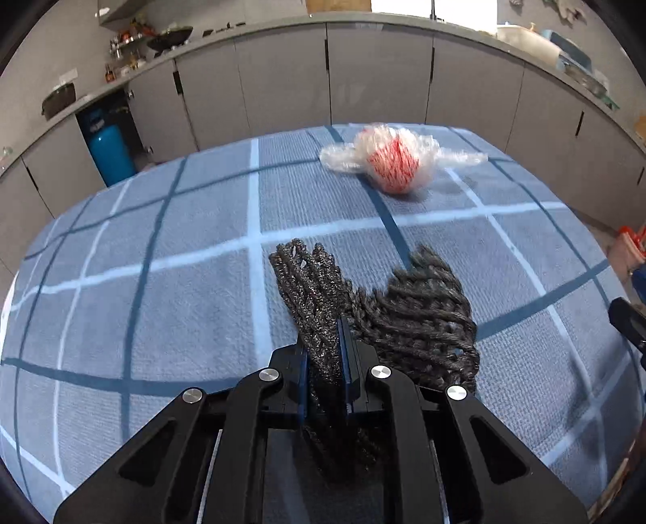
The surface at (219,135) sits 115.4 cm from the camera.
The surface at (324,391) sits 9.1 cm from the camera.
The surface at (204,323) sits 14.2 cm from the camera.
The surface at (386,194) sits 21.0 cm from the camera.
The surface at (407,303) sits 11.7 cm from the camera.
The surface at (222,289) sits 15.7 cm from the camera.
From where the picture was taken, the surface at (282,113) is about 100.7 cm away.
